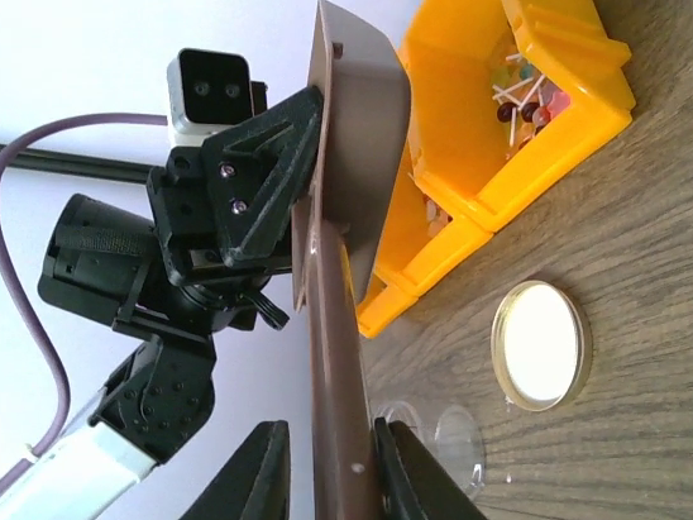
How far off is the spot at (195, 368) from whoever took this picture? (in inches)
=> 12.3 inches.
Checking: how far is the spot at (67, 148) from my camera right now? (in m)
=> 0.847 meters.
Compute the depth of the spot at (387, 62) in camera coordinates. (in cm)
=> 13.3 centimeters.
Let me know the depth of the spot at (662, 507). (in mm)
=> 246 millimeters.
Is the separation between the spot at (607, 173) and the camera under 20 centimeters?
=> No.
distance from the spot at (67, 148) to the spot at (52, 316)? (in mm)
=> 299 millimeters.
